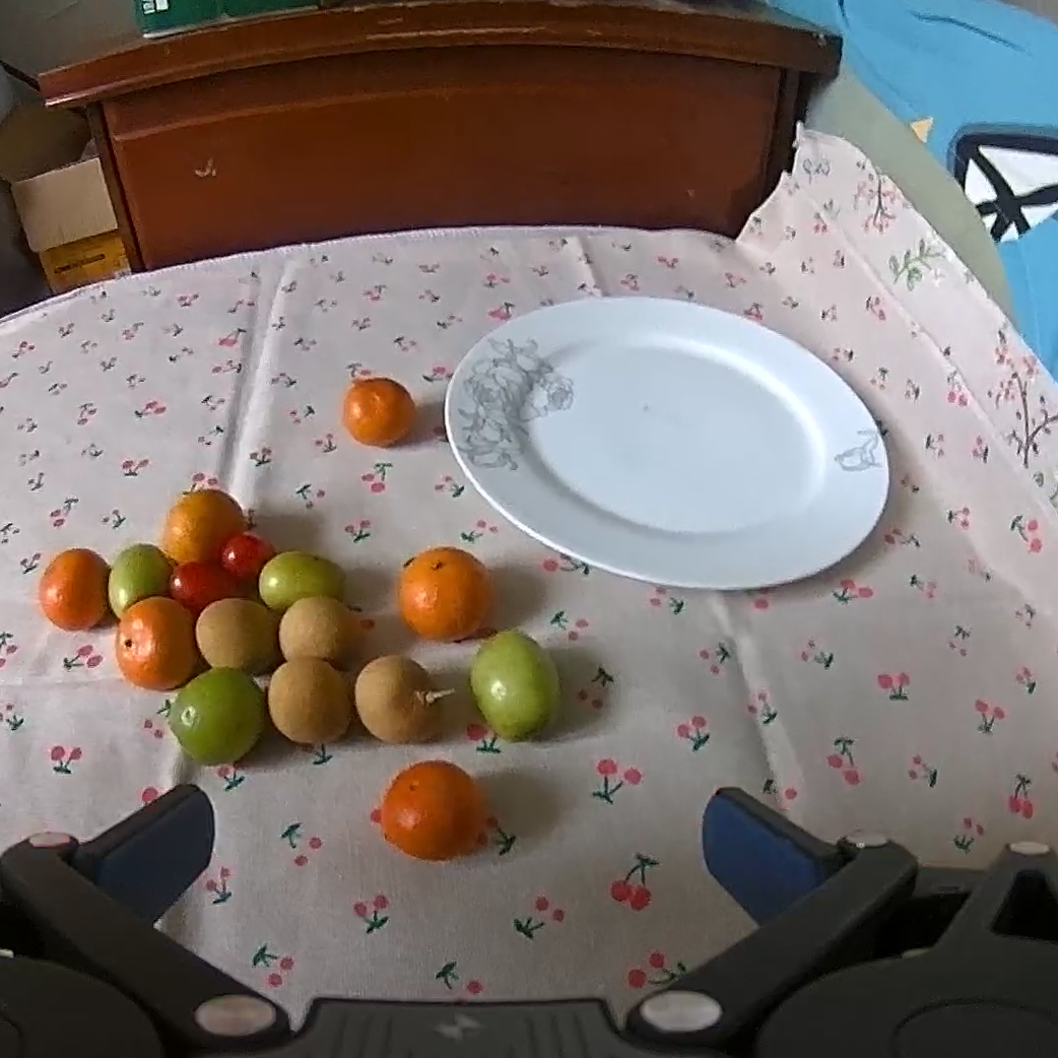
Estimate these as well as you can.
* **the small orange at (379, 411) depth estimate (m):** 0.315
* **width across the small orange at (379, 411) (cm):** 3.2
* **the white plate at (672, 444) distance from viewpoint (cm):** 32.1
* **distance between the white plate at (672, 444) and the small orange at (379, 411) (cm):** 13.0
